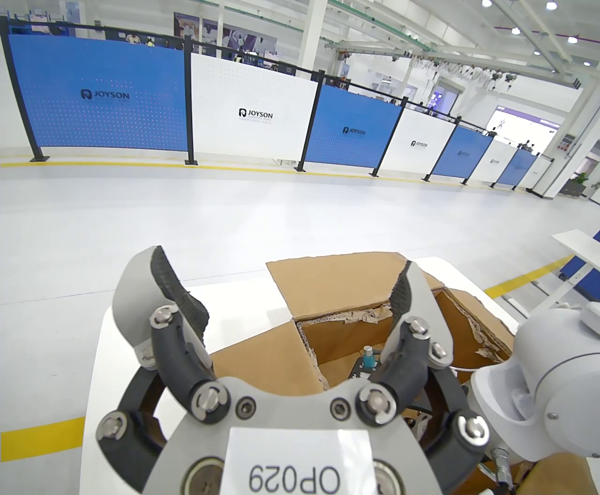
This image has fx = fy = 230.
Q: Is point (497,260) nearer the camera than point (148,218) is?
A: nope
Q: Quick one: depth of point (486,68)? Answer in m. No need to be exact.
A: 4.8 meters
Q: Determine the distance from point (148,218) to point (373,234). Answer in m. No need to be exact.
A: 1.9 meters
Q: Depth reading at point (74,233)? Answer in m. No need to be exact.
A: 1.3 meters
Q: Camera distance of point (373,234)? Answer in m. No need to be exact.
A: 2.2 meters
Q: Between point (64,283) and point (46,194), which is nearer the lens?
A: point (64,283)
